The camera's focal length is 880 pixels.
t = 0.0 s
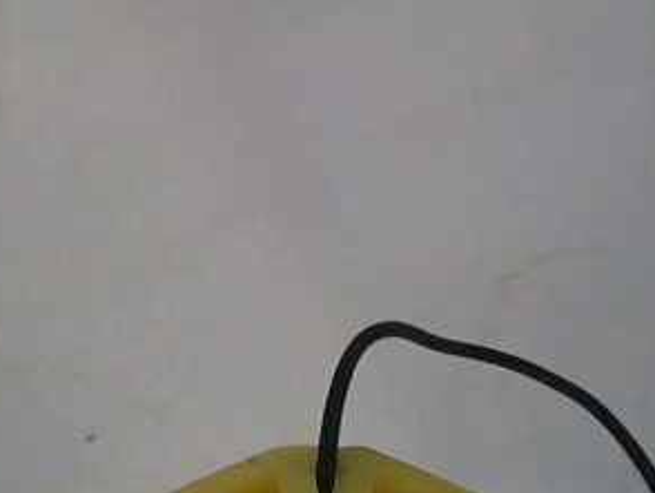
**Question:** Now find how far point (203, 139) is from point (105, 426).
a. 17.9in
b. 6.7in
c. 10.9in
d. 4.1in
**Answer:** d.

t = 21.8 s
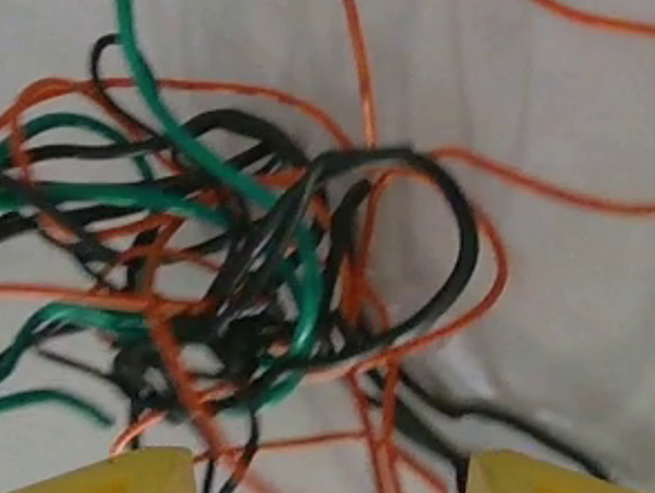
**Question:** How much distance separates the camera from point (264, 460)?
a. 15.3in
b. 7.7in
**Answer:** b.

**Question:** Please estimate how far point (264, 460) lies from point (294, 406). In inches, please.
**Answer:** 0.6in

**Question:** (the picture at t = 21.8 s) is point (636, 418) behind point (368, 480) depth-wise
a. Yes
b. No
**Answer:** b.

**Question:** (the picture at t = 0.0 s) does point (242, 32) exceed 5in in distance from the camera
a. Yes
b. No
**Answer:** a.

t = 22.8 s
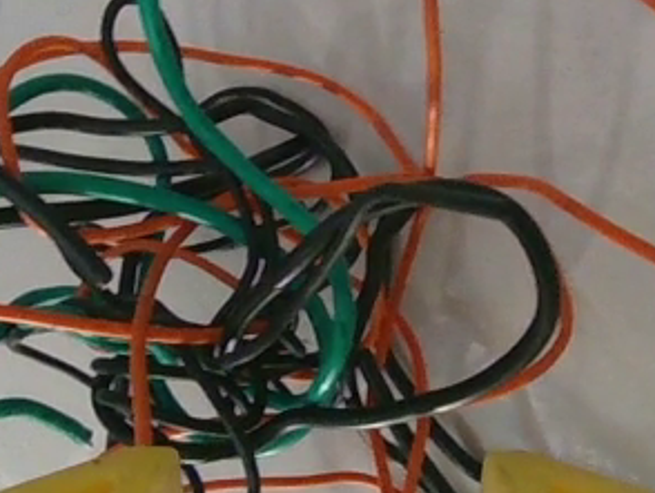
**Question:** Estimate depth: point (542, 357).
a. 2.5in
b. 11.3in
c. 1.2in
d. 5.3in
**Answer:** d.

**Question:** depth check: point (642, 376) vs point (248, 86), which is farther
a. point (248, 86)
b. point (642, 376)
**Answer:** a.

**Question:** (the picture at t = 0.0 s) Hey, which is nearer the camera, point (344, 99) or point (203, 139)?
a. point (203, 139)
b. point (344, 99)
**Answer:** b.

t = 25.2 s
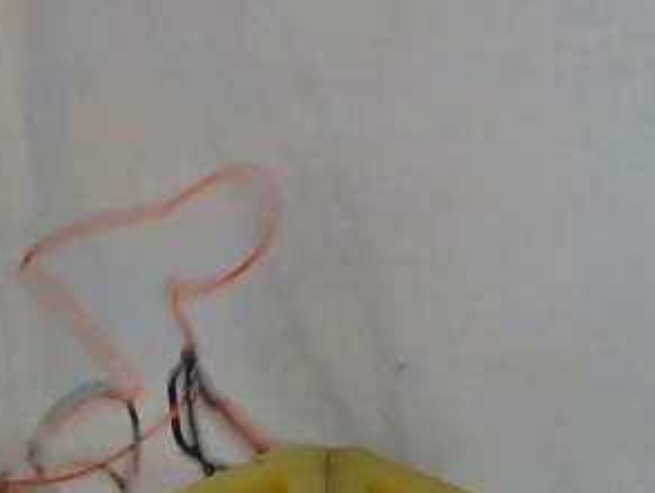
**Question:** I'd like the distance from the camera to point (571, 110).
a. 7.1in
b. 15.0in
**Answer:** a.

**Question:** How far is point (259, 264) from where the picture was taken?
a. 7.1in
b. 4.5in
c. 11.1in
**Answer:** c.

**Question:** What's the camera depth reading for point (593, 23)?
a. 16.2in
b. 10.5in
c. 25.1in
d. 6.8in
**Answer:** d.

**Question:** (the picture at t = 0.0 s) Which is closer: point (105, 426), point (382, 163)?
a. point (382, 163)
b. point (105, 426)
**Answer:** a.

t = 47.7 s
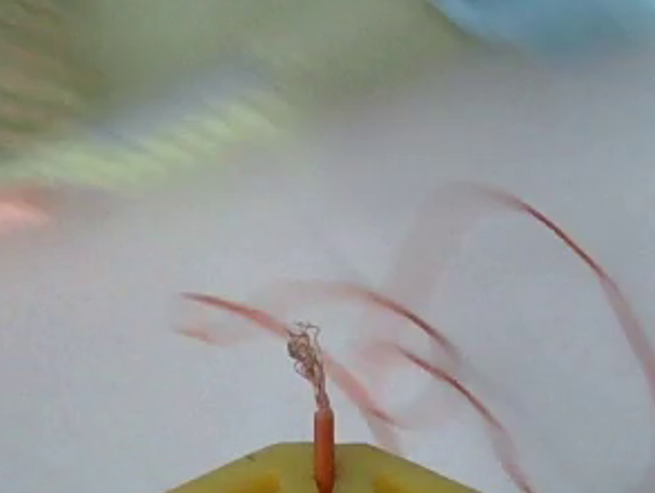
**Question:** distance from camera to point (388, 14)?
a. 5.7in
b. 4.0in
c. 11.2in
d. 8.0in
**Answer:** c.

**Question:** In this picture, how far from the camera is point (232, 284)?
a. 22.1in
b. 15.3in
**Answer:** b.

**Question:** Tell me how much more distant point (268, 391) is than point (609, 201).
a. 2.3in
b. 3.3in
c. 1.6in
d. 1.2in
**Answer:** a.

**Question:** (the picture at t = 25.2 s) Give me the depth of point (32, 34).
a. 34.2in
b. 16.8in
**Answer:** b.

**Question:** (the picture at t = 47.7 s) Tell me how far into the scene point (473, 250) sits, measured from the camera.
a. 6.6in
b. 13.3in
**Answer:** b.

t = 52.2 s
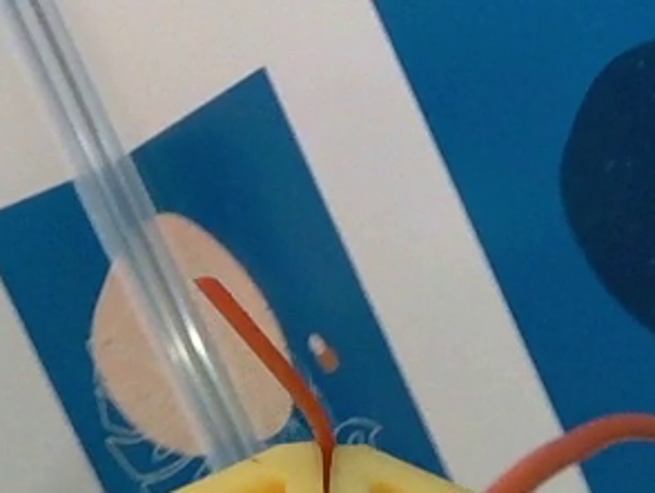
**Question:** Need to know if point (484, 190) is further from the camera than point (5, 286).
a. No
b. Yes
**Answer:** a.

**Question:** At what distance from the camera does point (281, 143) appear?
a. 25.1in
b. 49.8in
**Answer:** a.

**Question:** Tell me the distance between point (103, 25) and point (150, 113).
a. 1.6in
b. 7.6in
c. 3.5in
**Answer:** c.

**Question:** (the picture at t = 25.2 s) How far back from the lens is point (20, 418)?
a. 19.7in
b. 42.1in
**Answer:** a.

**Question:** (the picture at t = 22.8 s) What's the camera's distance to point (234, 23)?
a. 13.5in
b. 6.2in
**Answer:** b.

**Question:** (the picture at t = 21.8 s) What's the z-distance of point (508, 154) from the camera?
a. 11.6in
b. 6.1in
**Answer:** b.

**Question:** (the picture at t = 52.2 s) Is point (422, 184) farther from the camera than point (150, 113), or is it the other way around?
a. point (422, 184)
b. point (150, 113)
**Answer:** b.

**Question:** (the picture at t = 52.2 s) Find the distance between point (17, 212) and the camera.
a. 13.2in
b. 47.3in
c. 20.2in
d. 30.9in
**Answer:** d.

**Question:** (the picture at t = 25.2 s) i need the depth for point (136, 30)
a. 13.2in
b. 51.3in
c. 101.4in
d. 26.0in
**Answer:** a.

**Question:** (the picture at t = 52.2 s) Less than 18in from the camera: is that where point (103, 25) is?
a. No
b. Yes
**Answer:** a.

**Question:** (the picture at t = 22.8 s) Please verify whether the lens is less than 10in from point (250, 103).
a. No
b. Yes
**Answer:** b.

